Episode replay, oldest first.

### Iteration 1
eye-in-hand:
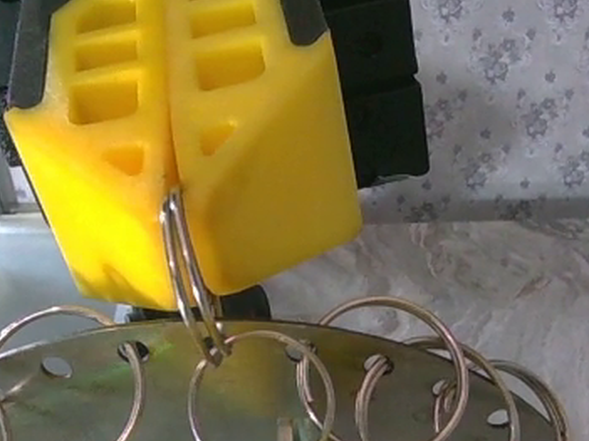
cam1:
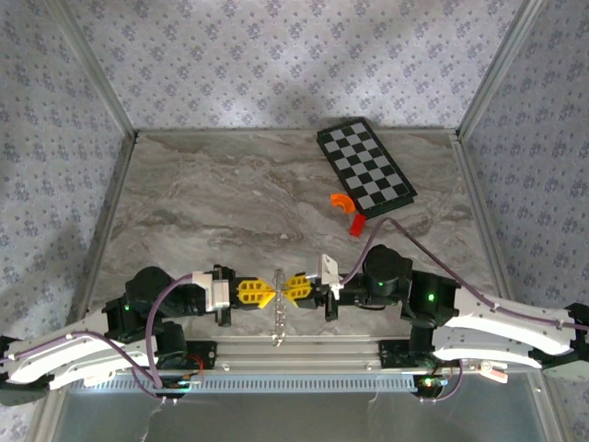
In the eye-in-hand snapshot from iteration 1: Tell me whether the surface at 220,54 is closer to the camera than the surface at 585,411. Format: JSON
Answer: {"estimate": true}

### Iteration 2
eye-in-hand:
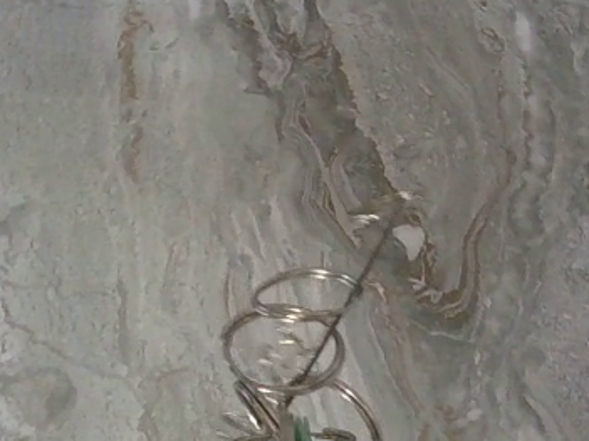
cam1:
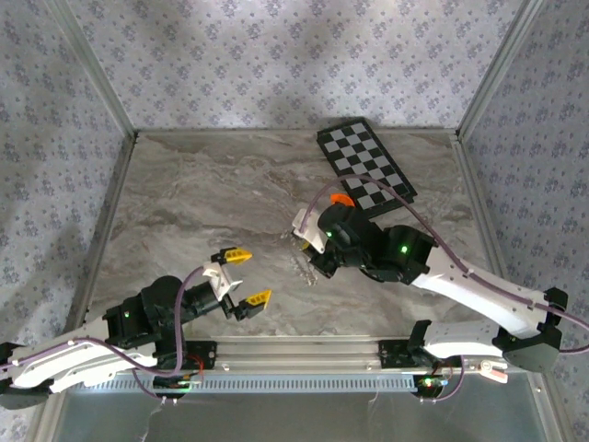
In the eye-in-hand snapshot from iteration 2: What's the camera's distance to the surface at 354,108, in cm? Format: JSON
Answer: {"estimate_cm": 41.2}
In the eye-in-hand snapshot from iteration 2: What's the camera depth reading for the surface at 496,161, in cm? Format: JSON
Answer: {"estimate_cm": 41.4}
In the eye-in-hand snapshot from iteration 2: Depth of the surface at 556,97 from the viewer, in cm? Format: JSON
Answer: {"estimate_cm": 43.8}
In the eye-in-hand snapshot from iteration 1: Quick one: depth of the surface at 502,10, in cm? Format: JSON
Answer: {"estimate_cm": 65.5}
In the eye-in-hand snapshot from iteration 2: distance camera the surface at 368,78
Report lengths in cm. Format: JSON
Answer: {"estimate_cm": 42.2}
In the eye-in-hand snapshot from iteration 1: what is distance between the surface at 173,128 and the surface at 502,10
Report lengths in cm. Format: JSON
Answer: {"estimate_cm": 63.8}
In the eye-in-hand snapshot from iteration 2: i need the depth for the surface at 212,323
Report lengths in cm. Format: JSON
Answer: {"estimate_cm": 35.3}
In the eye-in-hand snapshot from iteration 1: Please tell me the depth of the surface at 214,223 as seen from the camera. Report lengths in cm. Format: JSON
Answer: {"estimate_cm": 8.3}
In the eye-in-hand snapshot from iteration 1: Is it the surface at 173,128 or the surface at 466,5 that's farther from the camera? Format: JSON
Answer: {"estimate": "surface at 466,5"}
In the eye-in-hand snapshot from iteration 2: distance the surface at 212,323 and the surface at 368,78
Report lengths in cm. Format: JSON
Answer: {"estimate_cm": 18.6}
